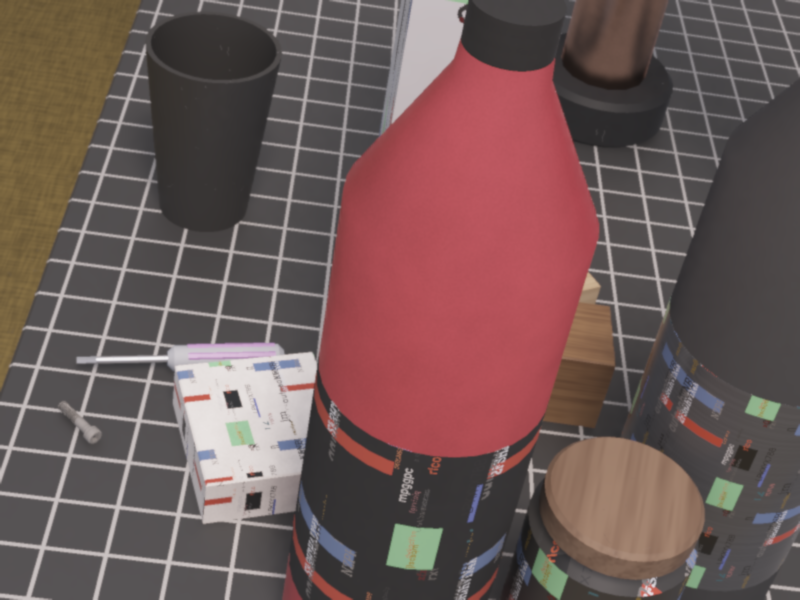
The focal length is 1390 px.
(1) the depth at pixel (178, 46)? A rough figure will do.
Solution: Approx. 0.79m
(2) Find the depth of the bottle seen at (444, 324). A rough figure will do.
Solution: Approx. 0.45m
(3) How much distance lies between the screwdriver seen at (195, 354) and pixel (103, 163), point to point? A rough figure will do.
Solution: Approx. 0.19m
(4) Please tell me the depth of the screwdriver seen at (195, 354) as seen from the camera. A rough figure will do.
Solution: Approx. 0.71m
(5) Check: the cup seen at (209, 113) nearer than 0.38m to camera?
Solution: No
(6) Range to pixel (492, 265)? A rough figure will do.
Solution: Approx. 0.44m
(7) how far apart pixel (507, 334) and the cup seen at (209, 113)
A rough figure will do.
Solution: Approx. 0.34m
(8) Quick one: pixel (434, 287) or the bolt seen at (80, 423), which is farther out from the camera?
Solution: The bolt seen at (80, 423)
